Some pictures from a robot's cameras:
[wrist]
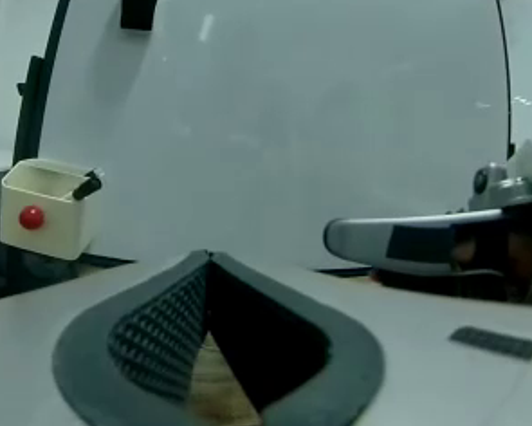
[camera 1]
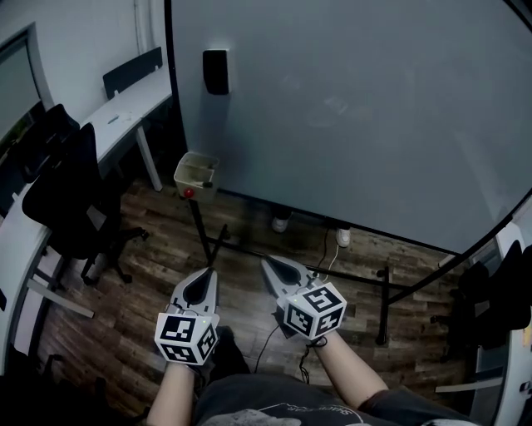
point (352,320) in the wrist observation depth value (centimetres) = 7
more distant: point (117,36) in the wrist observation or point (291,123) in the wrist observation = point (291,123) in the wrist observation
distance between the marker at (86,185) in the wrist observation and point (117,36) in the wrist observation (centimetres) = 25
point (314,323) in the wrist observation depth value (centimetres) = 7
